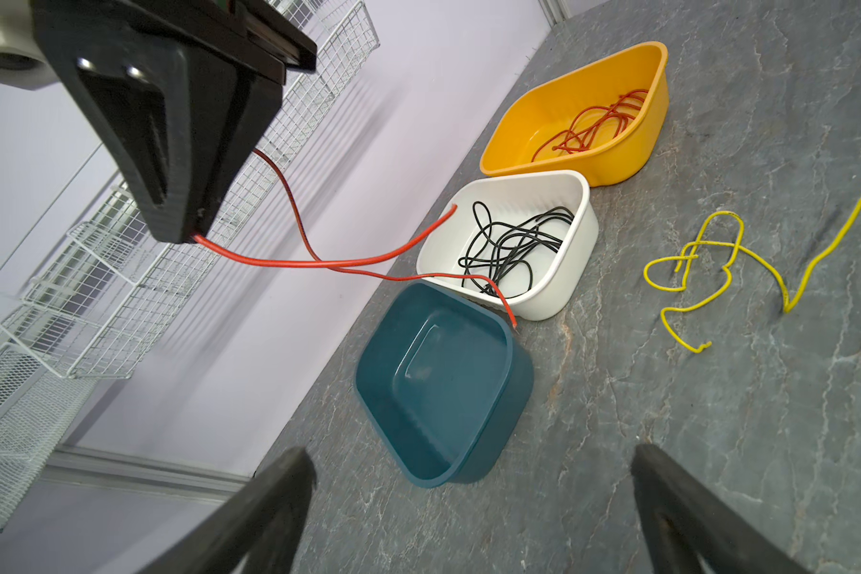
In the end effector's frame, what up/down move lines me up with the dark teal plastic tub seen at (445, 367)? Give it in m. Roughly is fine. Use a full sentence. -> For the arm to point straight at the dark teal plastic tub seen at (445, 367), its up/down shift in the gripper's frame is 0.20 meters down.
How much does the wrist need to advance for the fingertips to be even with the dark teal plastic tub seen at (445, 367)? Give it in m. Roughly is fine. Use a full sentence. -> The approach-axis offset between the TCP and the dark teal plastic tub seen at (445, 367) is 0.27 meters.
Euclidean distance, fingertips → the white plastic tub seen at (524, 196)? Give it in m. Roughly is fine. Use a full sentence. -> From the end effector fingertips to the white plastic tub seen at (524, 196) it is 0.39 meters.
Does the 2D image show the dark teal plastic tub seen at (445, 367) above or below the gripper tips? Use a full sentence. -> In the 2D image, the dark teal plastic tub seen at (445, 367) is above the gripper tips.
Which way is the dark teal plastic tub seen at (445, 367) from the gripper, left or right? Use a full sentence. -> Horizontally, the dark teal plastic tub seen at (445, 367) is offset from the gripper to the left.
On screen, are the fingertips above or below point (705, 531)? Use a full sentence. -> The fingertips appear above point (705, 531) in the picture.
